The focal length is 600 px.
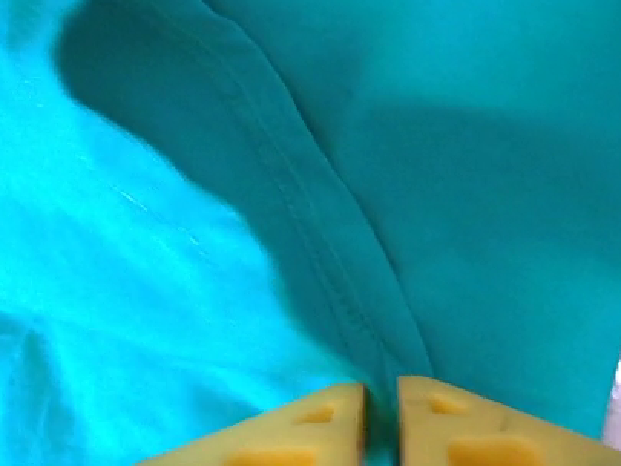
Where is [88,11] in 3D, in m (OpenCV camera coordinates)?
(-0.048, -0.049, 0.133)

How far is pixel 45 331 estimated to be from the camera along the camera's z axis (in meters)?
0.173

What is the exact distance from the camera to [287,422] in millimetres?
79

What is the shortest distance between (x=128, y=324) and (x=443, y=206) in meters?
0.074

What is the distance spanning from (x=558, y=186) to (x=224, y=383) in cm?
8.4

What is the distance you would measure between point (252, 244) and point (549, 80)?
67mm

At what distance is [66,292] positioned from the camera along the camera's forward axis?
0.470 ft

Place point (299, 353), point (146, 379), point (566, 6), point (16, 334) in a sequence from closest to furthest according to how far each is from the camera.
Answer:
1. point (566, 6)
2. point (299, 353)
3. point (146, 379)
4. point (16, 334)

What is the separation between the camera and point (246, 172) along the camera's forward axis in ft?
0.432

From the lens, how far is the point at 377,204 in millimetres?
132

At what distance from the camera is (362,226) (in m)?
0.134

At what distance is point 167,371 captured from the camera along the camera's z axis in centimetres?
14.8

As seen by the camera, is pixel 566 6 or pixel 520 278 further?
pixel 520 278

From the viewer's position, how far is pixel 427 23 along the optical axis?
115 mm

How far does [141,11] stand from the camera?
137 millimetres

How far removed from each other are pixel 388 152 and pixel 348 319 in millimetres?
37

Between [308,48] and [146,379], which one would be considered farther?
[146,379]

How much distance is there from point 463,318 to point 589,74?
58 millimetres

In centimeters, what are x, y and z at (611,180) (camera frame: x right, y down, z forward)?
(5.8, -1.0, 11.0)

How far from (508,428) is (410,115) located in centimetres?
6.9

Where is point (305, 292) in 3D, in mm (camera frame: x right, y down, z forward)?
(-1, 12, 127)

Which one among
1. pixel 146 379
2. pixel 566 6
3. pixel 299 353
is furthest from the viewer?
pixel 146 379
